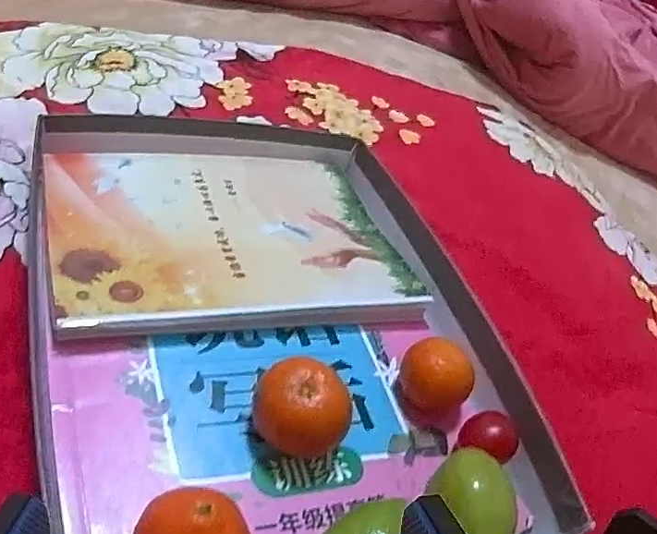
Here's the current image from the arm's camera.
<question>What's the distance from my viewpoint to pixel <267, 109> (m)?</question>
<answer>0.441 metres</answer>
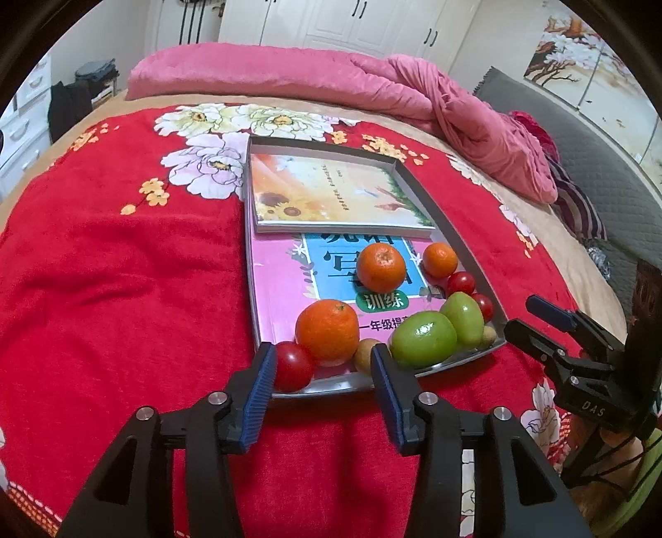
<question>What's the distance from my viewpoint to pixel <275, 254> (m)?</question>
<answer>0.210 metres</answer>
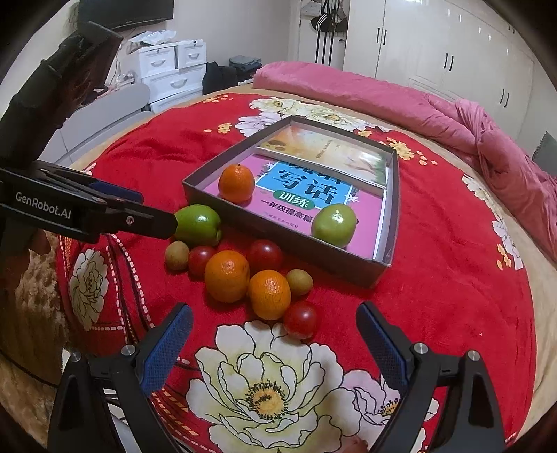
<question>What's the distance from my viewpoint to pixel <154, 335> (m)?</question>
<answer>0.076 metres</answer>
